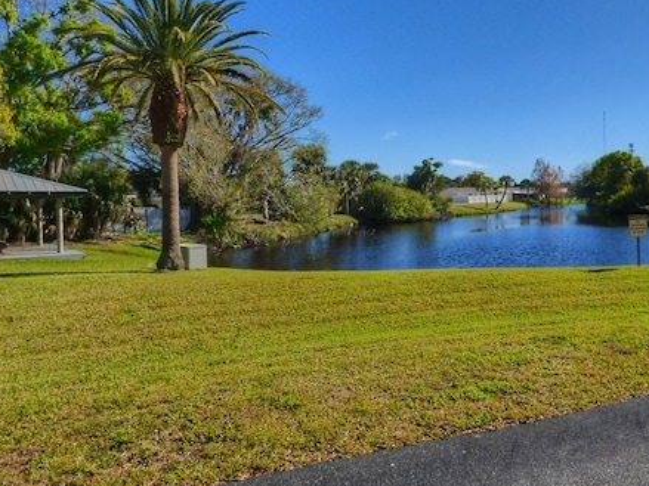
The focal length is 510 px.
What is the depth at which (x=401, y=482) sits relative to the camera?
10.3 ft

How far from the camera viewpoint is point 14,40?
19233mm

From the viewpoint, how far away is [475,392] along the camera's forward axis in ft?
14.2

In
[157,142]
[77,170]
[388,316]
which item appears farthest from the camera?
[77,170]

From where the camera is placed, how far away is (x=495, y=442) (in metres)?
3.52

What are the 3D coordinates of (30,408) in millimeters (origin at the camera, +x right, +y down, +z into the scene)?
(-2492, 1392, 4615)

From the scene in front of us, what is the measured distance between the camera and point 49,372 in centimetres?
577

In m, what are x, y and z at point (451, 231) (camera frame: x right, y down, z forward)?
(11.55, -1.12, 45.29)

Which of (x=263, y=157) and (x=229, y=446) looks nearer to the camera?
(x=229, y=446)

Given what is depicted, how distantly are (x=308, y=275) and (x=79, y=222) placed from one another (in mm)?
18750

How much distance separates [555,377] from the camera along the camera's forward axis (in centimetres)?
459

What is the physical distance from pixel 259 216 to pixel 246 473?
3051cm

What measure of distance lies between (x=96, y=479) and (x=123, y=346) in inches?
144

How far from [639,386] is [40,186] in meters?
19.0

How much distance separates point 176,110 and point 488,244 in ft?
73.3

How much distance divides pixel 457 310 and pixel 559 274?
3.84 metres

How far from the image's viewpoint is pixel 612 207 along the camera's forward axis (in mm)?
67699

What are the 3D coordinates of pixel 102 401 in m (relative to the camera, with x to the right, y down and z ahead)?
(-1.92, 1.37, 4.69)

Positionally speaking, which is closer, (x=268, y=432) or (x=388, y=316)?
(x=268, y=432)

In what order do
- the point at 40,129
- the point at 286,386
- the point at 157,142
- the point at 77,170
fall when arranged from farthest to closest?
1. the point at 77,170
2. the point at 40,129
3. the point at 157,142
4. the point at 286,386

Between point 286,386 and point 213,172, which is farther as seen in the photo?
point 213,172

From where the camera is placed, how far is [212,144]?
29.2 meters

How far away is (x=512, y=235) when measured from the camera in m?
37.4
